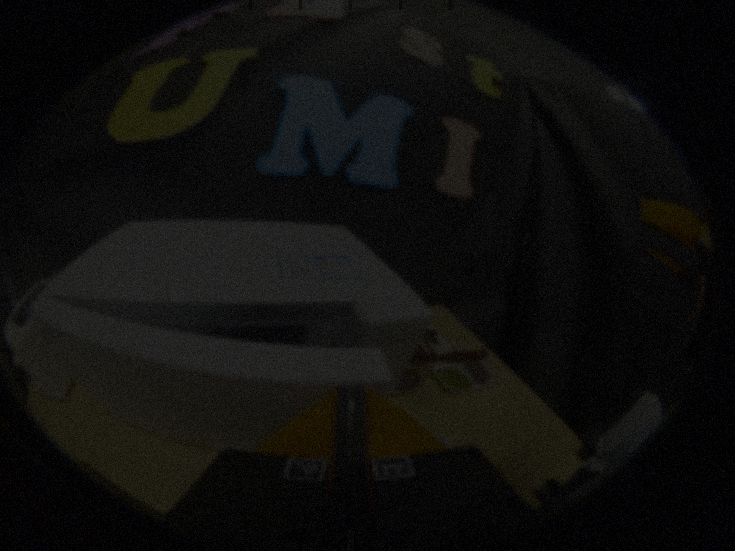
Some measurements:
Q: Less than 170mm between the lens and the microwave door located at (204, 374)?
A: yes
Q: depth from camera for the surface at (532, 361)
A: roughly 729mm
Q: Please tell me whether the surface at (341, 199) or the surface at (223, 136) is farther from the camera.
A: the surface at (341, 199)
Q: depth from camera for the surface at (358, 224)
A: roughly 602mm
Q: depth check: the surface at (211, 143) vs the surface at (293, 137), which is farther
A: the surface at (293, 137)
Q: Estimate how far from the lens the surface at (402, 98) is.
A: roughly 489mm
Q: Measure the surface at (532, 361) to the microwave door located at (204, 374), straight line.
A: roughly 1008mm
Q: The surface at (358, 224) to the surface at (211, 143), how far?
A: roughly 417mm
